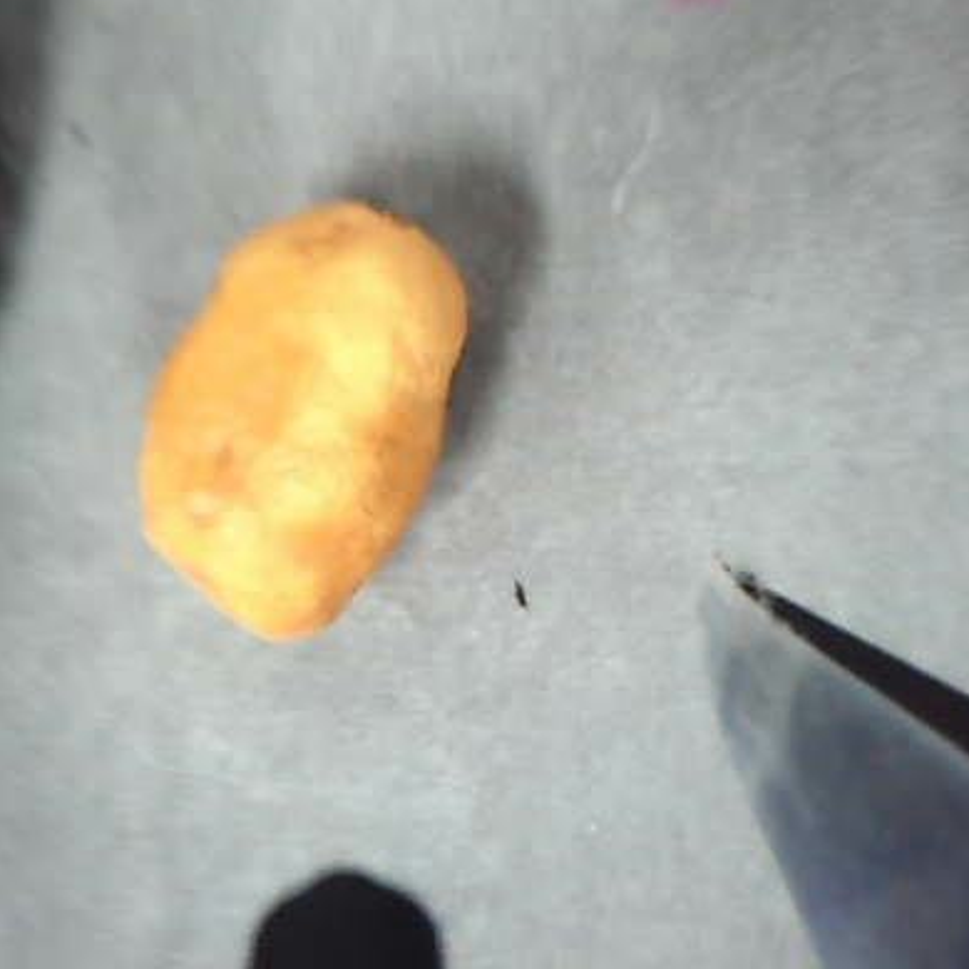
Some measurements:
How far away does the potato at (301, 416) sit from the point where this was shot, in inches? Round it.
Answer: Maybe 8 in.
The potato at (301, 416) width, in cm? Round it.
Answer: Just about 6 cm.
